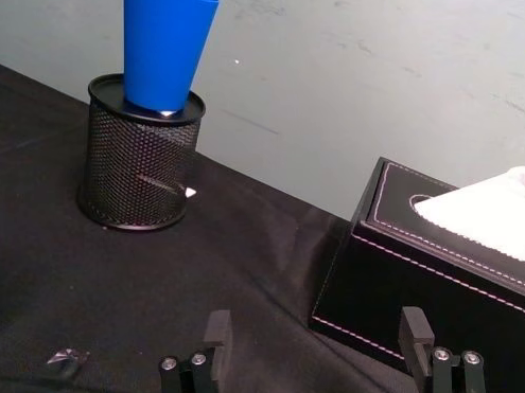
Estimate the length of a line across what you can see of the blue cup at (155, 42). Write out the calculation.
Actual size: about 5.1 cm
Edge pixels: (124, 33), (200, 57)
Size in pixels = sqrt((200 - 124)^2 + (57 - 33)^2) = 80 px
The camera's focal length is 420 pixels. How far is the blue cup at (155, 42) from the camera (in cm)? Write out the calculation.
Depth = focal length * actual size / size in pixels = 420 * 5.1 / 80 = 26.8 cm
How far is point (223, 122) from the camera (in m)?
0.75
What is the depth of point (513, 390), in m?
0.27
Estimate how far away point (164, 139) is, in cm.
29.0
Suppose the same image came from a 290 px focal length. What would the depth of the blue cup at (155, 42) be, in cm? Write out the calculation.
Depth = focal length * actual size / size in pixels = 290 * 5.1 / 80 = 18.5 cm
